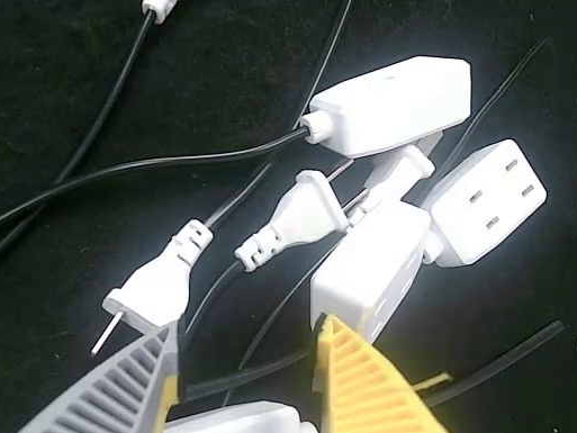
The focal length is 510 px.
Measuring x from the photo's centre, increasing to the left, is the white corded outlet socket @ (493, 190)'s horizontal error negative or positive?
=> negative
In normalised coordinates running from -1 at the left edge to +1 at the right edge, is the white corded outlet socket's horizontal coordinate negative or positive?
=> positive
